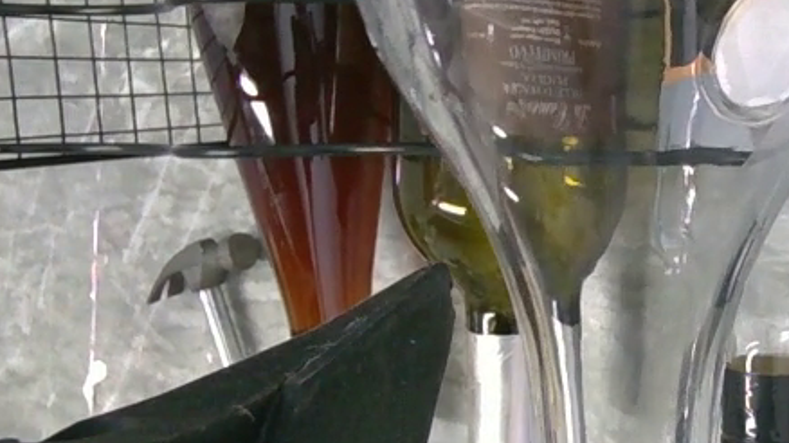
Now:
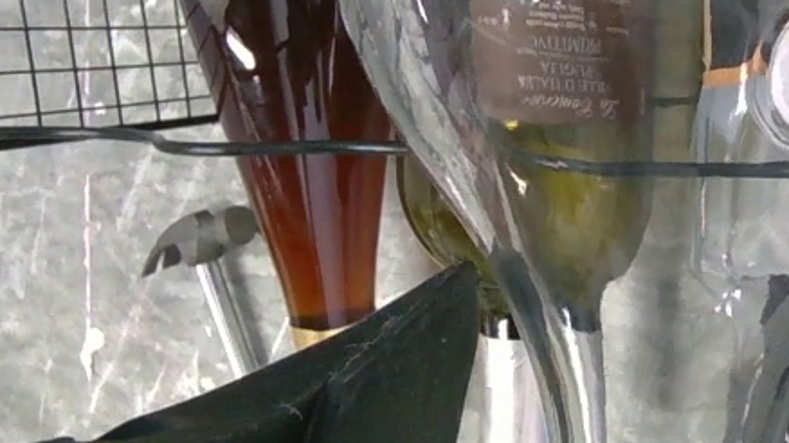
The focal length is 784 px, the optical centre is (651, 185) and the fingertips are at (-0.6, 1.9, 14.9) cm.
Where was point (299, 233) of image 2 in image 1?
[300, 248]
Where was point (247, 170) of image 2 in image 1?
[253, 188]
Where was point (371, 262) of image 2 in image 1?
[368, 280]
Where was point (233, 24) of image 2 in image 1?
[244, 50]
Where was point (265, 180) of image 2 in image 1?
[269, 199]
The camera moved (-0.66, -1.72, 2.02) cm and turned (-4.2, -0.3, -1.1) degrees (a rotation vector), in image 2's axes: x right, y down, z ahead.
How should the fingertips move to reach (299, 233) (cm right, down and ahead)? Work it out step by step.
Same point in image 1: (300, 248)
Lens distortion: small
Without the rotation = (300, 248) rotated by (4.2, 0.3, 1.1) degrees = (305, 184)
Disparity in y = 184 − 233 = -49 px
Pixels from centre = 184 − 185 = -1 px
Depth = (focal length × move down − pixels from centre × move ahead) / disparity = (784 × (-1.72) − (-1) × 2.02) / (-49) = (-1348.48 − (-2.02)) / (-49) = -1346.46 / (-49) = 27.5 cm
Right of the camera = (x − centre x) × depth / focal length = (299 − 651) × 27.5 / 784 = -12.3 cm
Down from the camera = (y − centre y) × depth / focal length = (233 − 185) × 27.5 / 784 = 1.7 cm
From the fingertips = (right, down, depth) − fingertips = (-12.3, 1.7, 27.5) − (-0.6, 1.9, 14.9) = (-11.7, -0.2, 12.6) cm
Would closing now pinch that exact spot? no
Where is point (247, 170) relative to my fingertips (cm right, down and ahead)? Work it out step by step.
Same point in image 1: (253, 188)
Lens distortion: small
Without the rotation = (253, 188) rotated by (4.2, 0.3, 1.1) degrees = (258, 123)
Disparity in y = 123 − 170 = -47 px
Pixels from centre = 123 − 185 = -62 px
Depth = (focal length × move down − pixels from centre × move ahead) / disparity = (784 × (-1.72) − (-62) × 2.02) / (-47) = (-1348.48 − (-125.24)) / (-47) = -1223.24 / (-47) = 26.0 cm
Right of the camera = (x − centre x) × depth / focal length = (247 − 651) × 26.0 / 784 = -13.4 cm
Down from the camera = (y − centre y) × depth / focal length = (170 − 185) × 26.0 / 784 = -0.5 cm
From the fingertips = (right, down, depth) − fingertips = (-13.4, -0.5, 26.0) − (-0.6, 1.9, 14.9) = (-12.8, -2.4, 11.1) cm
Would closing now pinch that exact spot? no
